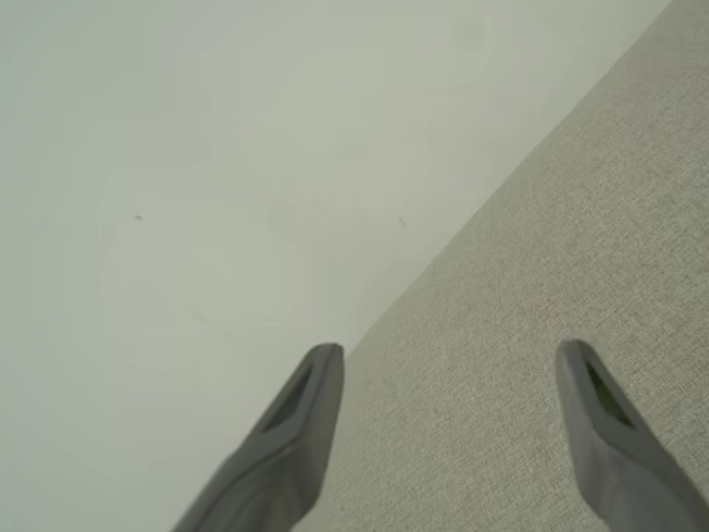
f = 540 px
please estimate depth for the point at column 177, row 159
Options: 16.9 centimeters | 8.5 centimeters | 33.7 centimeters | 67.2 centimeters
67.2 centimeters
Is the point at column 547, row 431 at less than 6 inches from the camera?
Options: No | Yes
No
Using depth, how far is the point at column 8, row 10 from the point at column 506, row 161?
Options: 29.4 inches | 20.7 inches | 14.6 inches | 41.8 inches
20.7 inches
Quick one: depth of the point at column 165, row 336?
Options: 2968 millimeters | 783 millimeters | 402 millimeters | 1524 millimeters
783 millimeters
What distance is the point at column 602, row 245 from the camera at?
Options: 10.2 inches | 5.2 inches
10.2 inches
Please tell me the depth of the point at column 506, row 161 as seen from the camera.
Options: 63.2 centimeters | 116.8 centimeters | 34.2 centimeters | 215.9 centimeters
63.2 centimeters
